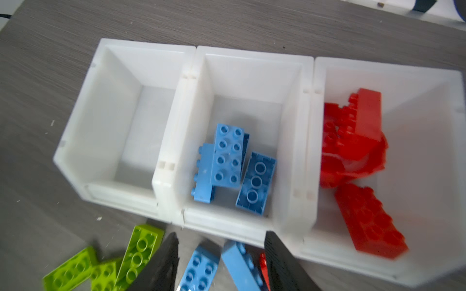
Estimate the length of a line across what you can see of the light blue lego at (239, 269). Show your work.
Real size ~ 2.6 cm
Edges: (230, 274), (252, 263)
Size in pixels = sqrt((252 - 230)**2 + (274 - 263)**2) = 25 px
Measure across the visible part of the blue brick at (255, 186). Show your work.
Real size ~ 6.3 cm
Edges: (248, 210), (265, 156)
Size in pixels = sqrt((265 - 248)**2 + (210 - 156)**2) = 57 px
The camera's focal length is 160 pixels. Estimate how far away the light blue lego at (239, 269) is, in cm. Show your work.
Depth = focal length * real size / size in pixels = 160 * 2.6 / 25 = 16.6 cm
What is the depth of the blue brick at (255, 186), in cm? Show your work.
Depth = focal length * real size / size in pixels = 160 * 6.3 / 57 = 17.7 cm
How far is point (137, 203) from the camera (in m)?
0.186
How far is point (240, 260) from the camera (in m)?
0.169
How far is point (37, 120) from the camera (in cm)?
27.8
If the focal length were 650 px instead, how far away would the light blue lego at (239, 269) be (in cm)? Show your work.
Depth = focal length * real size / size in pixels = 650 * 2.6 / 25 = 67.6 cm
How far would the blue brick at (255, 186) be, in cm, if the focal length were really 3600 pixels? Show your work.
Depth = focal length * real size / size in pixels = 3600 * 6.3 / 57 = 397.9 cm
